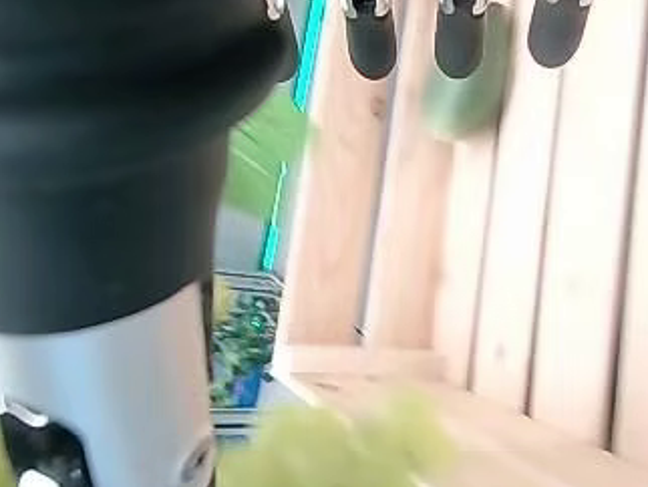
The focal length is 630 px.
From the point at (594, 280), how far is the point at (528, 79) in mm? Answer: about 157 millimeters
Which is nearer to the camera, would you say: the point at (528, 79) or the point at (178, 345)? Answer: the point at (178, 345)
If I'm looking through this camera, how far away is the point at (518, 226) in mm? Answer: about 427 millimeters
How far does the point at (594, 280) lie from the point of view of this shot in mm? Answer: about 352 millimeters
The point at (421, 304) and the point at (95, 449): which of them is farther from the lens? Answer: the point at (421, 304)
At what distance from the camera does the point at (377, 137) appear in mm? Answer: about 512 millimeters
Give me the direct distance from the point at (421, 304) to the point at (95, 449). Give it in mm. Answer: about 447 millimeters
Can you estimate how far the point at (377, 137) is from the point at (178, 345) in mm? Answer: about 450 millimeters
